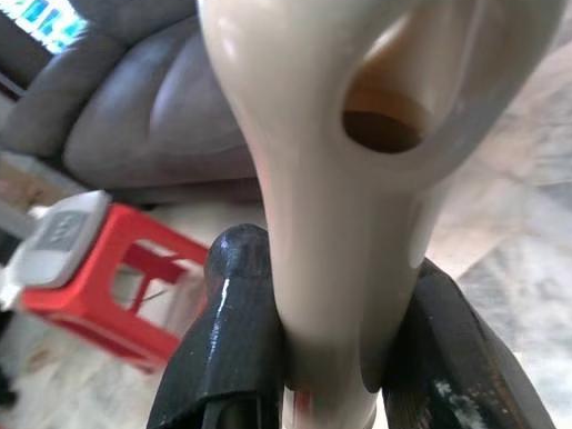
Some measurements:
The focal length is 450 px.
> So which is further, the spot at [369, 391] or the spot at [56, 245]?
The spot at [56, 245]
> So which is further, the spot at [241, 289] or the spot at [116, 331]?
The spot at [116, 331]
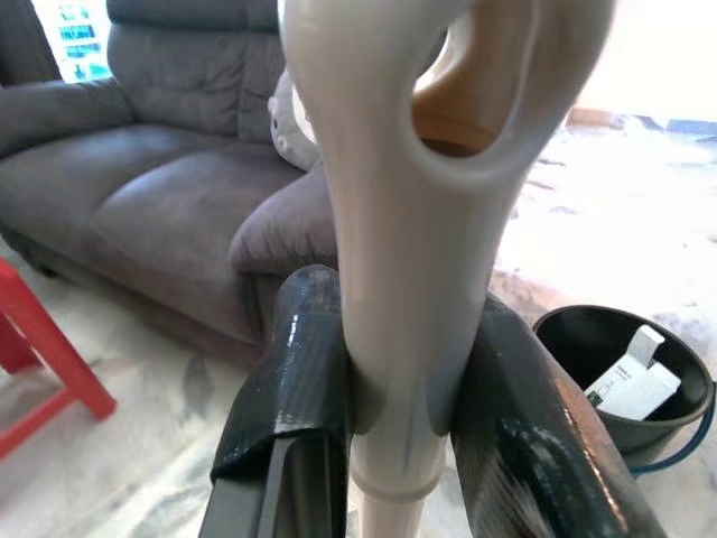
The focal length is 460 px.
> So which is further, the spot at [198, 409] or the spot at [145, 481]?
The spot at [198, 409]
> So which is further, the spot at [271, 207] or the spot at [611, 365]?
The spot at [611, 365]
